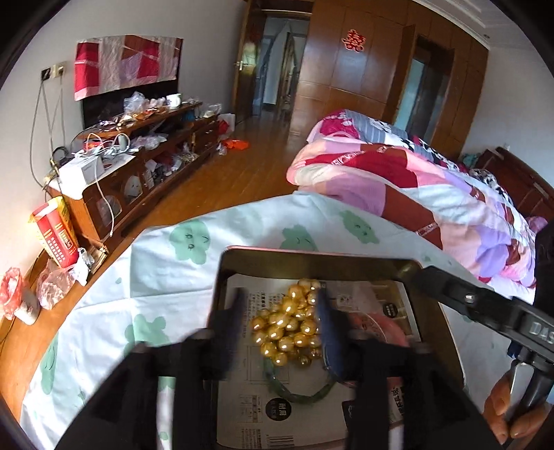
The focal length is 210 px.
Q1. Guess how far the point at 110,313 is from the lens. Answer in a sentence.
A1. The camera sees the point at 110,313 at a depth of 13.5 centimetres.

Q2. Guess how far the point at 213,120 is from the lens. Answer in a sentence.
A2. The camera sees the point at 213,120 at a depth of 156.2 centimetres.

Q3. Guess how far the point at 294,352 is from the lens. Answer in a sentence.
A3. The camera sees the point at 294,352 at a depth of 14.0 centimetres.

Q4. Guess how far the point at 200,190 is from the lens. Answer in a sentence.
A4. The camera sees the point at 200,190 at a depth of 138.3 centimetres.

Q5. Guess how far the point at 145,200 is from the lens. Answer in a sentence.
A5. The camera sees the point at 145,200 at a depth of 106.4 centimetres.

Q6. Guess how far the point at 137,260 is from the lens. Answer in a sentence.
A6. The camera sees the point at 137,260 at a depth of 17.8 centimetres.

